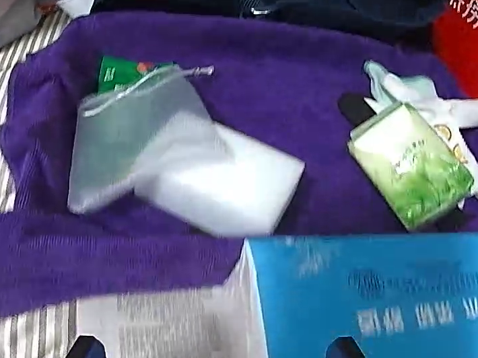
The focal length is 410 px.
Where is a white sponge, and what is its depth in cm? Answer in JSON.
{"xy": [229, 188], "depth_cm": 20.6}
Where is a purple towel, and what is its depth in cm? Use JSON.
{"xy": [101, 255], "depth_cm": 18.4}
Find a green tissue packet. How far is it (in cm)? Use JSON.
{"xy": [411, 167], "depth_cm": 23.9}
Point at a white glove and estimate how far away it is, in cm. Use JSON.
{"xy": [472, 107], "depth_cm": 26.2}
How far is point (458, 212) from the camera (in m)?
0.251
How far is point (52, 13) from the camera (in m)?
0.348
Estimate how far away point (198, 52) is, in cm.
30.6
